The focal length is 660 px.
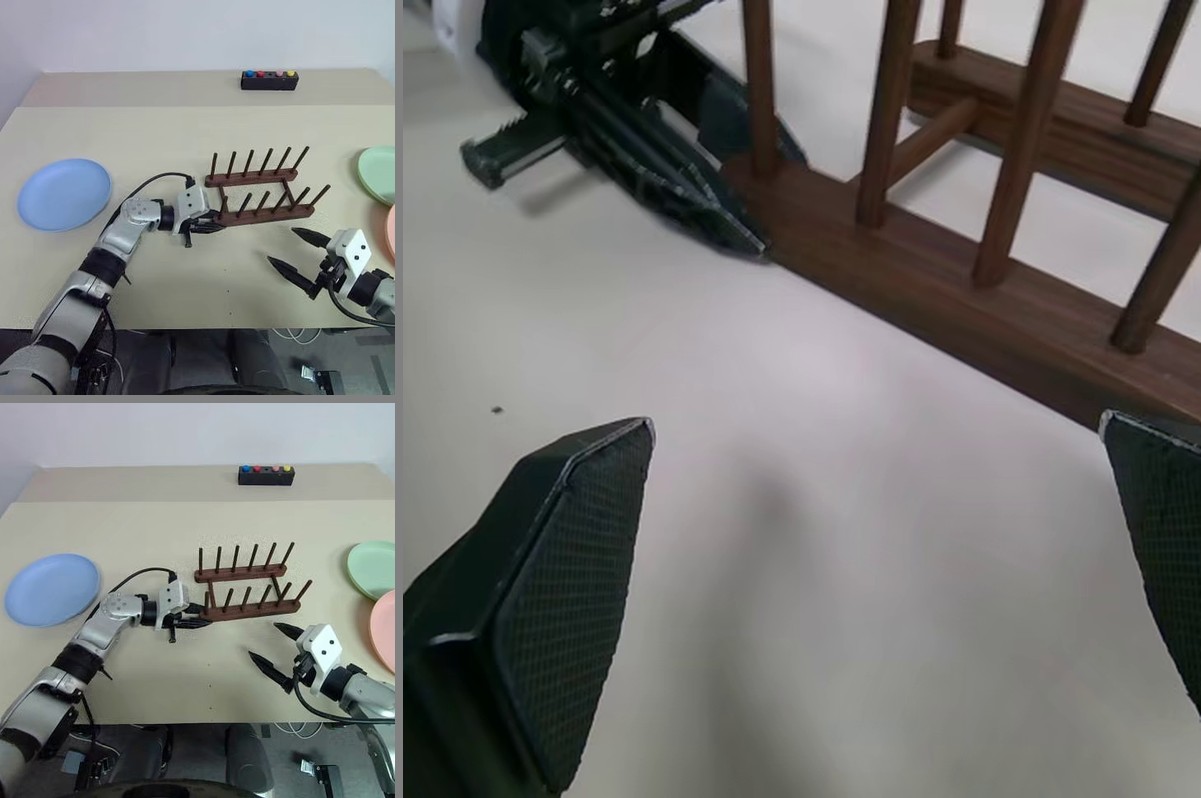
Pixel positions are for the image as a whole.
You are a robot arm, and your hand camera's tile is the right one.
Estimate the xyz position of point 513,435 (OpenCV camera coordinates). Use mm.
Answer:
(-75, 10, 171)

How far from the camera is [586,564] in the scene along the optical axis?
0.076 meters

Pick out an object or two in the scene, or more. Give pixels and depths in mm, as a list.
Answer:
- rack (1026,299): 177 mm

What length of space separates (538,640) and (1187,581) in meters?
0.074

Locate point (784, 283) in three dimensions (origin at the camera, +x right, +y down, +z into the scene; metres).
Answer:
(-0.006, -0.038, 0.214)

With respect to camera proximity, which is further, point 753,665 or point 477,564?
point 753,665

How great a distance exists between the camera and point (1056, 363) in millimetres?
166

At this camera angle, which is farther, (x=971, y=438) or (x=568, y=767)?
(x=971, y=438)

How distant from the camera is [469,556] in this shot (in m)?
0.064

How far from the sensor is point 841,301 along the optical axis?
0.208 metres

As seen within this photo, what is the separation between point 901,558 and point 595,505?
3.43 inches

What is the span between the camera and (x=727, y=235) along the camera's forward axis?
21.0 centimetres

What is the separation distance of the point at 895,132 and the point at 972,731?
0.150 meters

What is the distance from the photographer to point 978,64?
0.258 m

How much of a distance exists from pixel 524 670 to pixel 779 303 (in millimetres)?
158

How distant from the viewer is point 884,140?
18.3 centimetres

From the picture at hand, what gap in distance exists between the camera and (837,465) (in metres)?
0.167
